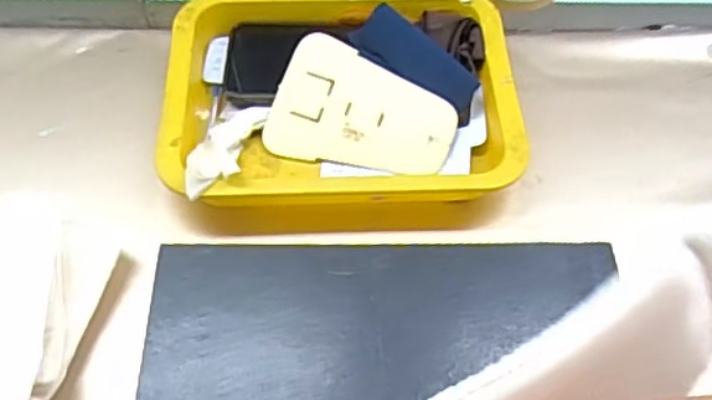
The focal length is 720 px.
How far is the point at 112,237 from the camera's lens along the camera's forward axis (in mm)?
479

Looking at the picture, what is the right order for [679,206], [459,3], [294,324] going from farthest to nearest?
[459,3] > [679,206] > [294,324]

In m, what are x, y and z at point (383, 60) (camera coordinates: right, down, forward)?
(0.021, -0.107, 0.549)

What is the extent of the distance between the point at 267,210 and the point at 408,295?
127mm

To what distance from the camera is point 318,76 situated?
0.541 meters

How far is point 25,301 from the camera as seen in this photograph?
0.427m

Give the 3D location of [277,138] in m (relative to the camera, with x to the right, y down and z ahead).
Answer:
(-0.058, -0.046, 0.532)

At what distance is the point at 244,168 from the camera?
0.528 m

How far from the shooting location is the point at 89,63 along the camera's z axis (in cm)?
58.4

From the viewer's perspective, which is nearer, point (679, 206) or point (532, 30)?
point (679, 206)

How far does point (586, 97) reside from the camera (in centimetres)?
57.7

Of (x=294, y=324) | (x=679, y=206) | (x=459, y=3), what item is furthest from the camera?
(x=459, y=3)

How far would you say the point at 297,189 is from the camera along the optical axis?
49.6 centimetres

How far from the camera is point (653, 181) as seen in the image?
538mm

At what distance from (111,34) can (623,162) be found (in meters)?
0.430

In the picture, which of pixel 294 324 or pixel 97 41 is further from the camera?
pixel 97 41

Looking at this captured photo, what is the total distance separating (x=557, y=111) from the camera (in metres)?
0.566

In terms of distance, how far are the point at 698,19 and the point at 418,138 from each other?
11.12 inches

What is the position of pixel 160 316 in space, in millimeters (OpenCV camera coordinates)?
(-121, 72, 442)

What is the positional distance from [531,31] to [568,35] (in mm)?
32

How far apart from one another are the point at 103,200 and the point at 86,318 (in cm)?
8.8

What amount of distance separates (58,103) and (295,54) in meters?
0.190

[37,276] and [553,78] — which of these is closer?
[37,276]
